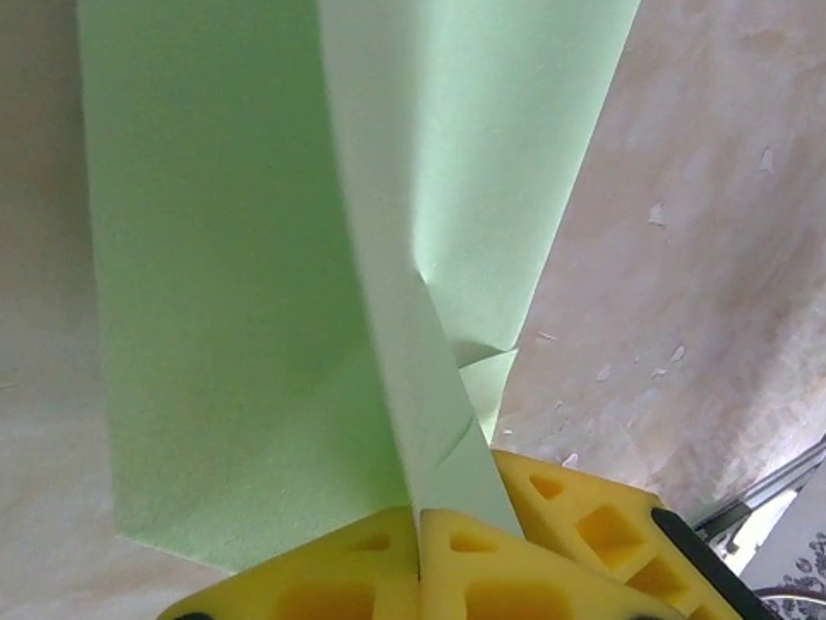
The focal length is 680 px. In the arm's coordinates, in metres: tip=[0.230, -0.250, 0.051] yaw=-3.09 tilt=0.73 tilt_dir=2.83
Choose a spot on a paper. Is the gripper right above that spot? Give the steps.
Paper: at (221, 223)
Going straight down, the gripper lands at: (354, 470)
Offset right in the image ~ -0.005 m
Offset up in the image ~ 0.037 m
Image right, in the arm's axes = (cos(yaw), sin(yaw)) = (cos(-3.09), sin(-3.09)) = (-0.999, -0.052)
Image up, in the arm's axes = (-sin(yaw), cos(yaw)) = (0.052, -0.999)
Move = offset right * image right + offset up * image up = -0.005 * (-0.999, -0.052) + 0.037 * (0.052, -0.999) = (0.007, -0.037) m
New position = tip + move = (0.230, -0.250) + (0.007, -0.037) = (0.237, -0.287) m
Distance to move = sqrt(0.007**2 + (-0.037)**2) = 0.038 m
Lined up (within 0.02 m)? 0.038 >= 0.02, so no
